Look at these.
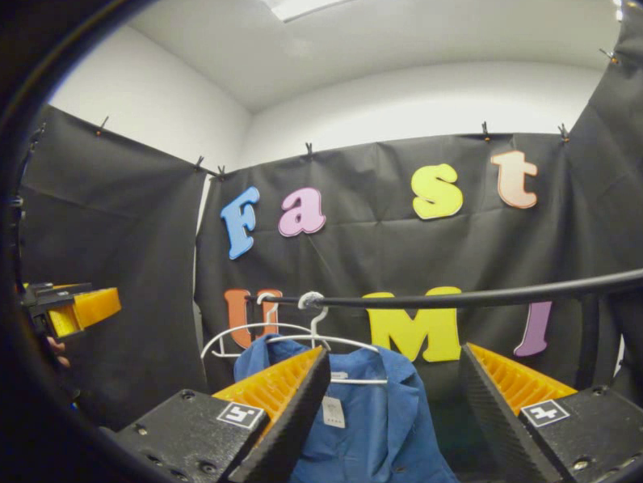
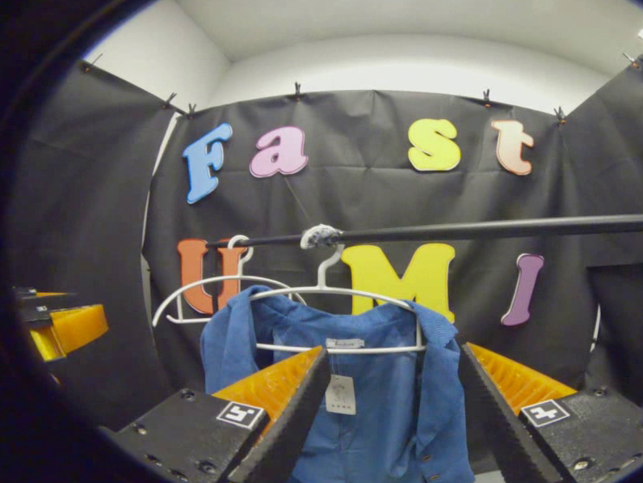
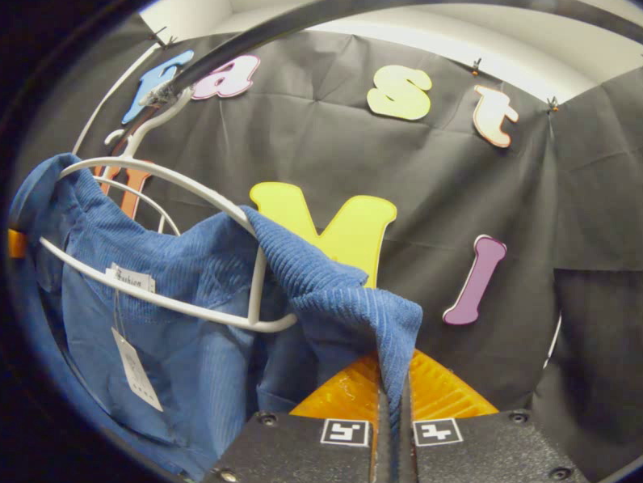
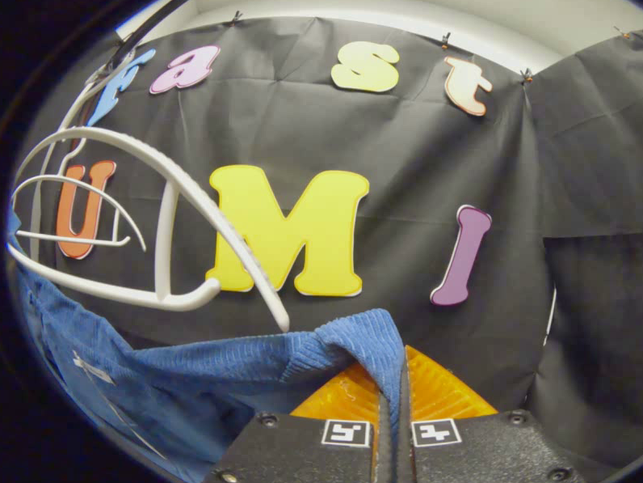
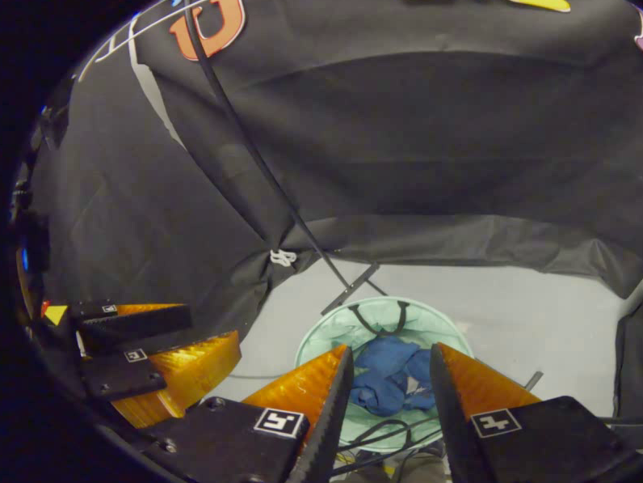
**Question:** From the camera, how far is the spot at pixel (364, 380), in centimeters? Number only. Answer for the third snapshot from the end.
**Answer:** 9.9

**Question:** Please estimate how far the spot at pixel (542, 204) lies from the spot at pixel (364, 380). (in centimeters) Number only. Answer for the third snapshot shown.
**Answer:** 88.7

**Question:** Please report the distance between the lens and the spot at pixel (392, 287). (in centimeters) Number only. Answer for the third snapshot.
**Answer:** 58.6

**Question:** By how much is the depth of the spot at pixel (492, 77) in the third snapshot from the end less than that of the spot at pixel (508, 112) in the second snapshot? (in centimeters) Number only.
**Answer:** 10.7

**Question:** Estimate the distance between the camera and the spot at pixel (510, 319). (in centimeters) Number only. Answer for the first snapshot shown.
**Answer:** 64.6

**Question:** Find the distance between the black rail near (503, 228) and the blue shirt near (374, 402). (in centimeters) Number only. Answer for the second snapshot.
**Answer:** 32.4

